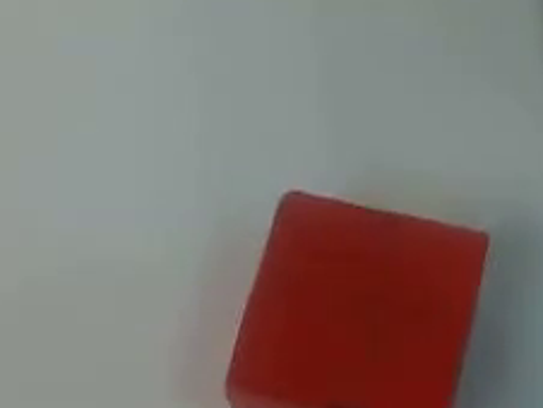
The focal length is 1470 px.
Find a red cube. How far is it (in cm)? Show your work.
Position in the image: (359, 320)
Edges: (247, 311), (463, 359)
Span in the image = √((463 - 247)² + (359 - 311)²) = 221 px
True span ≈ 4.8 cm
Depth = focal length × true span / span in the image = 1470 × 4.8 / 221 = 31.9 cm
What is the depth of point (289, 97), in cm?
38.7
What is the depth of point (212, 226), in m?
0.375
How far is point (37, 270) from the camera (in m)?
0.370
